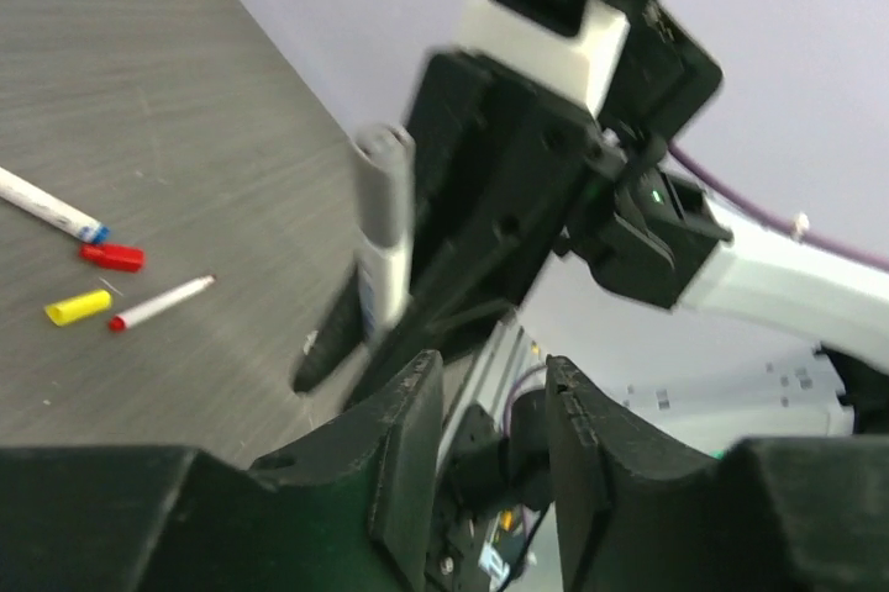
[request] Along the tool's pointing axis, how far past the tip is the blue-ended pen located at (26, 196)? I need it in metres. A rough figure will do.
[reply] 0.17 metres
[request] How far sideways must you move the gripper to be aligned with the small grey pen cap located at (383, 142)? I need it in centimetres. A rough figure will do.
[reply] left 2 centimetres
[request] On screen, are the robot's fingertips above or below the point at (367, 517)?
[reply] above
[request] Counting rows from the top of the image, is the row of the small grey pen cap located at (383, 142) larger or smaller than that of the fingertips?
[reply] smaller
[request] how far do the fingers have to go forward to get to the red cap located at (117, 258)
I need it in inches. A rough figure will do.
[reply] 6 inches
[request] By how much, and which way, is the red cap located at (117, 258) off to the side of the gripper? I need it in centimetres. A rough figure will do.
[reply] left 24 centimetres
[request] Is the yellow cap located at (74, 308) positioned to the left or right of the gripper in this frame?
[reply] left
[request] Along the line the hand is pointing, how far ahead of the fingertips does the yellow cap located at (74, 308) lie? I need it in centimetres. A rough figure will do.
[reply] 11 centimetres
